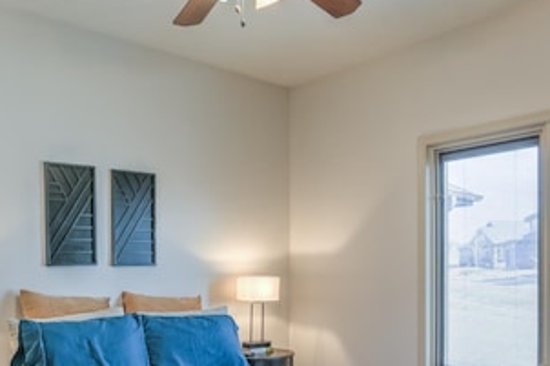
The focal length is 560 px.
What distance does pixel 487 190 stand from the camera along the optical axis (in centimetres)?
366

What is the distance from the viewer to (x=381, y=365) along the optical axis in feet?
12.7

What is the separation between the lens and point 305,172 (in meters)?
4.67

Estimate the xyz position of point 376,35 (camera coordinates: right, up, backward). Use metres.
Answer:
(0.64, 0.93, -3.85)

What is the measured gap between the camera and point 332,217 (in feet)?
14.4

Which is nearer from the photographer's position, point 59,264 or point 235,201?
point 59,264

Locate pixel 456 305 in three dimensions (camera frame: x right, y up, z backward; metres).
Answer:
(1.20, -0.82, -3.73)

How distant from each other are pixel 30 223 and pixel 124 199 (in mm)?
643

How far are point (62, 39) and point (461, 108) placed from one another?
2.52 meters

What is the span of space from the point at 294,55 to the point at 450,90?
1.10m

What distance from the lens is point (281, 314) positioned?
180 inches

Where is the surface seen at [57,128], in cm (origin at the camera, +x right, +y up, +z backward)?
(-135, 33, -346)

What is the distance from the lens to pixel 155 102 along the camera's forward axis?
3.99 meters

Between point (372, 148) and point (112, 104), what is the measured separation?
6.07 ft

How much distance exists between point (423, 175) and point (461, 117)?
43 centimetres

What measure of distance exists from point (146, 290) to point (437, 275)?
1.97m

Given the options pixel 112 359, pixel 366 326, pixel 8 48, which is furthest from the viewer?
pixel 366 326

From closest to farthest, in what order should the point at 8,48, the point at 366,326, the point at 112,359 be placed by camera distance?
the point at 112,359
the point at 8,48
the point at 366,326

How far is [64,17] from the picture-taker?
11.4ft

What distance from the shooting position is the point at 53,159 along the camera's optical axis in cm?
342

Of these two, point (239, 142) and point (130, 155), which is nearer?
point (130, 155)

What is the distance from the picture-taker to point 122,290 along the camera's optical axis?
3.63 m
